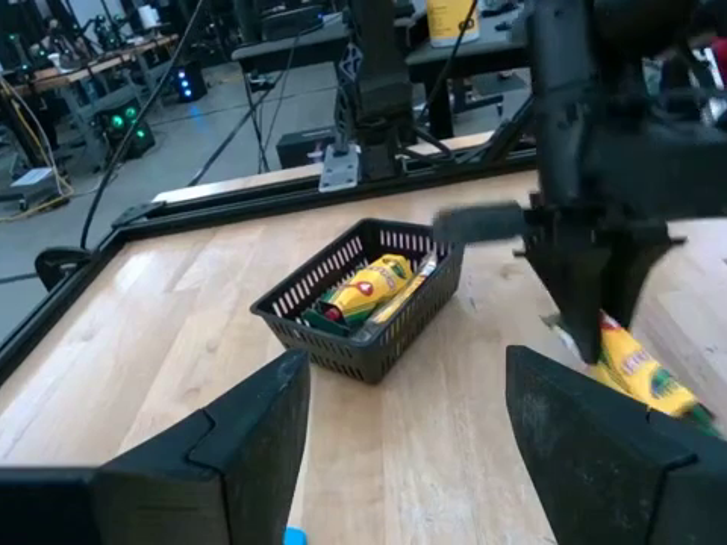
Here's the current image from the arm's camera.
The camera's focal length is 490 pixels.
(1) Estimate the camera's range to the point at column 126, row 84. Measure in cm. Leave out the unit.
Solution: 428.7
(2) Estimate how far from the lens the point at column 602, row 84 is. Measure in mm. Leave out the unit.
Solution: 240
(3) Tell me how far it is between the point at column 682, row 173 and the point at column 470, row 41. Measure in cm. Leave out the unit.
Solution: 103.4
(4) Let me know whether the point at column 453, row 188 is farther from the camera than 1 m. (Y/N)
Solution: N
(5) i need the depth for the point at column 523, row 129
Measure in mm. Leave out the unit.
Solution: 583
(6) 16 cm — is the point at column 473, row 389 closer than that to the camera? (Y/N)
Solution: N
